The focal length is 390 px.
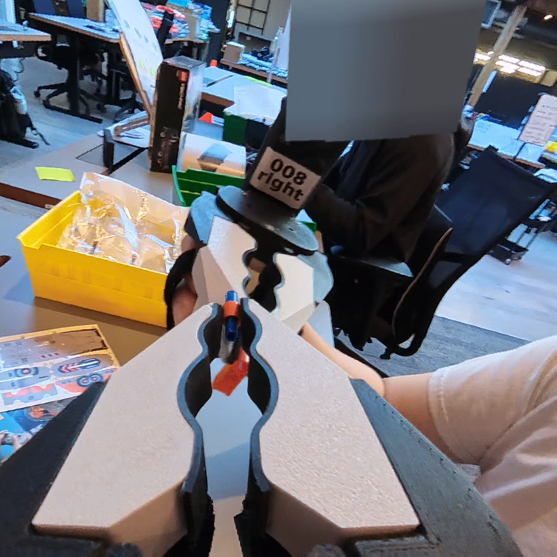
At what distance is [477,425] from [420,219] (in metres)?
0.866

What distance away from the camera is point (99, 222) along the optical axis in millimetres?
627

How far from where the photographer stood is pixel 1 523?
54 mm

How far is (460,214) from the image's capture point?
142.6 centimetres

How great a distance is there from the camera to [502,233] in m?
1.227

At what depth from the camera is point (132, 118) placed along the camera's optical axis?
144.4 cm

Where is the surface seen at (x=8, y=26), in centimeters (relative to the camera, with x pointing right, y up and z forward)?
(-175.9, 159.4, 263.5)

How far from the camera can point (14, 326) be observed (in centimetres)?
50.9

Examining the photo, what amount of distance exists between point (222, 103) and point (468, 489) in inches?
79.92

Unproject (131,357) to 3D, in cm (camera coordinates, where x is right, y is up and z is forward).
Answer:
(-21.1, -11.3, 52.9)

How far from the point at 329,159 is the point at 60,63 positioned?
4.961m

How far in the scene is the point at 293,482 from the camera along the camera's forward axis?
6.7cm

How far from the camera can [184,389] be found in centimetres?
8.8

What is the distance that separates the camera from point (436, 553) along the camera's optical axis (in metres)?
0.058

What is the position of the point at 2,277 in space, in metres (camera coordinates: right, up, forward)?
(-0.447, 0.001, 0.593)

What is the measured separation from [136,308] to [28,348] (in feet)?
0.523

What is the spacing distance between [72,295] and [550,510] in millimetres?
610

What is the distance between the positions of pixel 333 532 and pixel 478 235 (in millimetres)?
1373
